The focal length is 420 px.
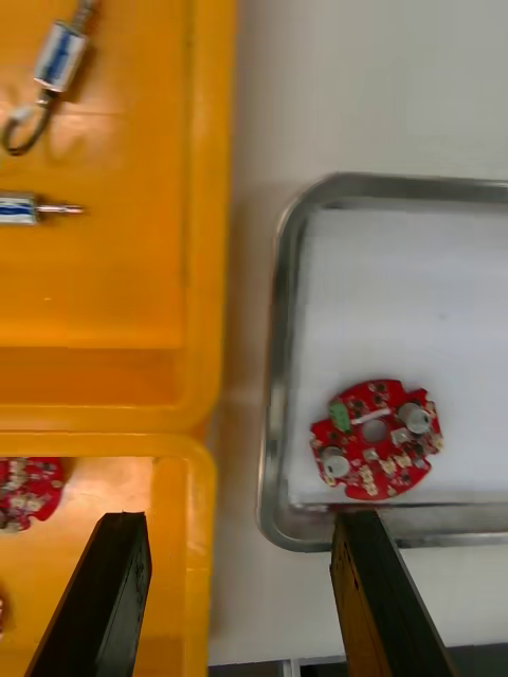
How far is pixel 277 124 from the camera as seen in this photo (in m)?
0.233

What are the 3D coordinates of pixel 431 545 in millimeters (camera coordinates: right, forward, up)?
(140, 308, -163)

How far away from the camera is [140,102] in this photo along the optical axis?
0.730ft

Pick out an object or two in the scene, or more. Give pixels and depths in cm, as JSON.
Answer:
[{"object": "board", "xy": [375, 439], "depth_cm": 29.5}]

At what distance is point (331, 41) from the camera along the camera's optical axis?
223mm

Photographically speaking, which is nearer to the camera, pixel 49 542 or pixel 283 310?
pixel 283 310

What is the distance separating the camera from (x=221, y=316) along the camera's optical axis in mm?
197

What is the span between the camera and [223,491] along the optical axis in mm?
309

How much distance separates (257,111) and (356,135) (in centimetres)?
5.9

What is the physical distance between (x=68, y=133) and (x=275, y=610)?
392mm

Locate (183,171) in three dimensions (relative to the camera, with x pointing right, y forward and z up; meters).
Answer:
(-0.034, 0.236, 0.089)

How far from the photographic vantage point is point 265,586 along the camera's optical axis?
0.344 metres

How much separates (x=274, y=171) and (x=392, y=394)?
0.167m

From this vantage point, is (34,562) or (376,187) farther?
(34,562)

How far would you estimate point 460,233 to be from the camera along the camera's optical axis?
261mm

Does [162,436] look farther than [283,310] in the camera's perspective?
No

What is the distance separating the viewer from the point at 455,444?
31.3 centimetres

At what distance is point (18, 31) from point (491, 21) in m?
0.252
